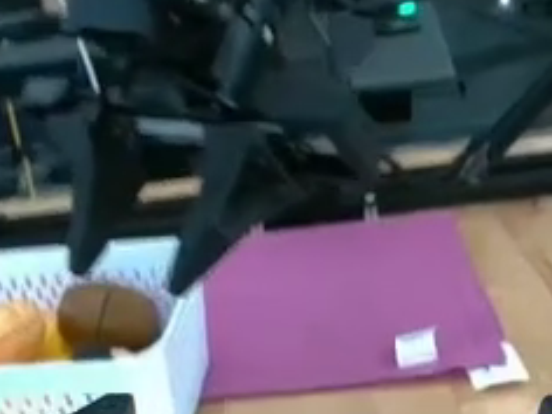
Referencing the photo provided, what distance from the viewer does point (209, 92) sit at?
13.93 inches

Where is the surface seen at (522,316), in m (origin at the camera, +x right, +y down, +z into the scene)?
(0.169, 0.076, 0.516)

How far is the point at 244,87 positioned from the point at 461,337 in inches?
9.66

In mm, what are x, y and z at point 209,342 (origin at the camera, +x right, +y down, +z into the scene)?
(-47, 95, 524)

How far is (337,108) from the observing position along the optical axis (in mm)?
320

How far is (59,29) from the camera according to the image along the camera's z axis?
110.4 centimetres

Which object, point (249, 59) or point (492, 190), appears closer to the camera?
point (249, 59)

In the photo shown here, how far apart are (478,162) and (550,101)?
80 millimetres

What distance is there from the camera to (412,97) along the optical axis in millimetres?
964

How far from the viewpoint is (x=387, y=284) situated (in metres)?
0.572

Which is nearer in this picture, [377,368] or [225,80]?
[225,80]

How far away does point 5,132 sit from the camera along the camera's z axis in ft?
8.282

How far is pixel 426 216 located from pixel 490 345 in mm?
217

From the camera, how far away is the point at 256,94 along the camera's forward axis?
0.335 meters

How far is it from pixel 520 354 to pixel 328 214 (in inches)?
10.69

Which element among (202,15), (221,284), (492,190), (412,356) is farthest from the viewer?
(492,190)

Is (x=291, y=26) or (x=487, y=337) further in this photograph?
(x=487, y=337)

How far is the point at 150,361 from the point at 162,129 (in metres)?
0.117

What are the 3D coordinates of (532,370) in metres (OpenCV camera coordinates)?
(0.157, 0.101, 0.457)

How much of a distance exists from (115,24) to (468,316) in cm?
31.0

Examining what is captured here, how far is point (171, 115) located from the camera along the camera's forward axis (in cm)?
37.8

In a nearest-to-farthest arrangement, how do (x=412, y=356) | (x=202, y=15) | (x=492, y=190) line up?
(x=202, y=15) < (x=412, y=356) < (x=492, y=190)

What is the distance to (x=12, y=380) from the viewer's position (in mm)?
366
